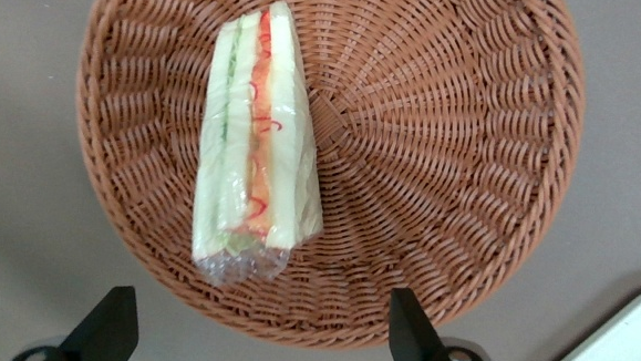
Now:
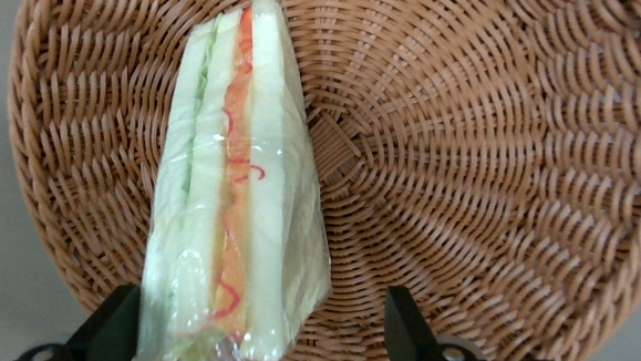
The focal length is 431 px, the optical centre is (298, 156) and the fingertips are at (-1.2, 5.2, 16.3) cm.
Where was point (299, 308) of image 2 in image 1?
[303, 224]
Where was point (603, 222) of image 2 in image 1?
[523, 175]
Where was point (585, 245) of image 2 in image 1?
[511, 193]
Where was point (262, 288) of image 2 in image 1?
[282, 200]
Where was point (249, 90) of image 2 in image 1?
[270, 69]
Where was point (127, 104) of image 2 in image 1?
[163, 84]
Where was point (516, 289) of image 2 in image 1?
[463, 232]
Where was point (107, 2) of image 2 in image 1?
[157, 3]
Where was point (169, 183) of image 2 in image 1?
[213, 132]
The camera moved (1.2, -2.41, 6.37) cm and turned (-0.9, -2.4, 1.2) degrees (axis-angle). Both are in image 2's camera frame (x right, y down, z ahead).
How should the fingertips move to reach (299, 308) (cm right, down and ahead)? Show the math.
Same point in image 1: (303, 224)
Lens distortion: small
With the camera's turn undone = (303, 224) rotated by (0.9, 2.4, -1.2) degrees = (322, 217)
Shift in y = 217 − 308 = -91 px
Pixels from centre = 217 − 156 = 61 px
Depth = (focal length × move down − pixels from centre × move ahead) ÷ shift = (431 × (-2.41) − 61 × 6.37) ÷ (-91) = (-1038.71 − 388.57) ÷ (-91) = -1427.28 ÷ (-91) = 15.7 cm
Right of the camera = (x − centre x) × depth ÷ focal length = (299 − 298) × 15.7 ÷ 431 = 0.0 cm
Down from the camera = (y − centre y) × depth ÷ focal length = (308 − 156) × 15.7 ÷ 431 = 5.5 cm
Offset = (right, down, depth) − fingertips = (0.0, 5.5, 15.7) − (-1.2, 5.2, 16.3) = (1.2, 0.3, -0.6) cm
Between the fingers? yes
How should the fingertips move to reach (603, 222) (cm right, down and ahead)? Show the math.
Same point in image 1: (523, 175)
Lens distortion: small
With the camera's turn undone = (523, 175) rotated by (0.9, 2.4, -1.2) degrees = (547, 164)
Shift in y = 164 − 222 = -58 px
Pixels from centre = 164 − 156 = 8 px
Depth = (focal length × move down − pixels from centre × move ahead) ÷ shift = (431 × (-2.41) − 8 × 6.37) ÷ (-58) = (-1038.71 − 50.96) ÷ (-58) = -1089.67 ÷ (-58) = 18.8 cm
Right of the camera ≈ 13.5 cm
Down from the camera ≈ 2.9 cm
Offset = (right, down, depth) − fingertips = (13.5, 2.9, 18.8) − (-1.2, 5.2, 16.3) = (14.7, -2.3, 2.5) cm
Between the fingers? no
